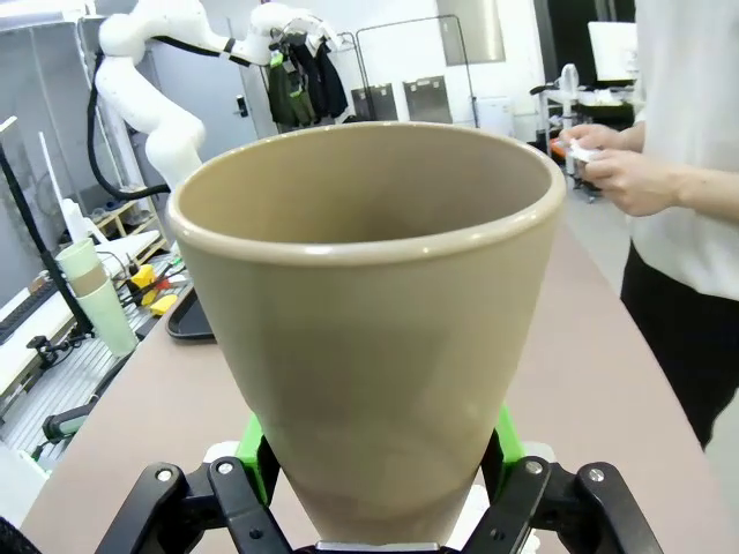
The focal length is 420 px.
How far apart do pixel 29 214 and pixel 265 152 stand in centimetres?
77.0

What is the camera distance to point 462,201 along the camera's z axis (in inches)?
4.28

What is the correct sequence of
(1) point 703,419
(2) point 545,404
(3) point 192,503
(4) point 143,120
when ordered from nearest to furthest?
1. (3) point 192,503
2. (2) point 545,404
3. (1) point 703,419
4. (4) point 143,120

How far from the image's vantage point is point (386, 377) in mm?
66

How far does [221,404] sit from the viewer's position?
38.3 centimetres

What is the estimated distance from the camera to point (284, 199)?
11.3 cm

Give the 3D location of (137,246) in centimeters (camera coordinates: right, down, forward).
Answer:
(-75.6, -14.1, 120.8)

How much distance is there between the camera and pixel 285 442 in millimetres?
89

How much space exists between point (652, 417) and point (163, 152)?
977 mm

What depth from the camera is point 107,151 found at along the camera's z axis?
3135 millimetres

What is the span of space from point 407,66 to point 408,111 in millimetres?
480

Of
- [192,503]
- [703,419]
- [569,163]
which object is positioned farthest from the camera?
[569,163]

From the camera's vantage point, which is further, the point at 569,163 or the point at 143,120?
the point at 569,163

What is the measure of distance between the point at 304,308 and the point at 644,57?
666 mm

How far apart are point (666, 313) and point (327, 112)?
385.8 cm

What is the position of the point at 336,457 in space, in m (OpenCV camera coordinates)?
(-0.007, 0.036, 0.085)

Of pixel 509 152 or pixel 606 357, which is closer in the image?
pixel 509 152

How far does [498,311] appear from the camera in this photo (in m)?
0.065

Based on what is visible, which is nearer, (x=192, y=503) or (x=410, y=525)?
(x=192, y=503)

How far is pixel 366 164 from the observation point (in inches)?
4.55

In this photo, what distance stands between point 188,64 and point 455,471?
14.971 feet

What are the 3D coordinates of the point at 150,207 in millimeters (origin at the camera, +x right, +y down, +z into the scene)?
(-2037, -765, 3451)

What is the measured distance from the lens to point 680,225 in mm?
434
